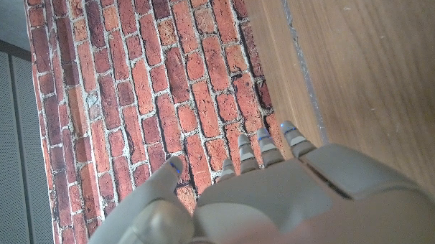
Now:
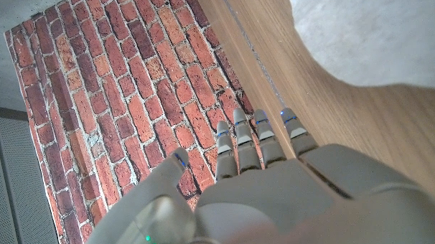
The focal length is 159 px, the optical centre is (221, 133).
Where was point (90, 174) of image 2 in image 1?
[84, 135]
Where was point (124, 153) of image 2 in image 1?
[121, 122]
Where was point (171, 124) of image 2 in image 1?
[174, 101]
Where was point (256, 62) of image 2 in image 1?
[291, 43]
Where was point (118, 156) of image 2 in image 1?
[114, 123]
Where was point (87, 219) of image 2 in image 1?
[76, 181]
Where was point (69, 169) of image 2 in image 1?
[65, 125]
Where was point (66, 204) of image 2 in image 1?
[58, 161]
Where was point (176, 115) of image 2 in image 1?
[181, 93]
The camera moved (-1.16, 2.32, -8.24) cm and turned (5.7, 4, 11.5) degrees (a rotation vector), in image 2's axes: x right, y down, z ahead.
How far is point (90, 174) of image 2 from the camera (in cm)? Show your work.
Same point in image 1: (84, 135)
Lens distortion: small
With the camera's turn undone = (84, 135) rotated by (-5.7, -4, -11.5) degrees = (66, 182)
Disparity in x = 66 - 90 = -24 px
Pixels from centre = 66 - 221 = -155 px
Depth = (focal length * move right - pixels from centre * move ahead) / disparity = (159 * (-1.16) - (-155) * (-8.24)) / (-24) = (-184.44 - 1277.2) / (-24) = -1461.64 / (-24) = 60.9 cm
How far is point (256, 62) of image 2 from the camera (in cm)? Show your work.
Same point in image 1: (291, 43)
Lens distortion: small, but non-square pixels can throw off triangulation
Depth by eye: about 35.4 cm
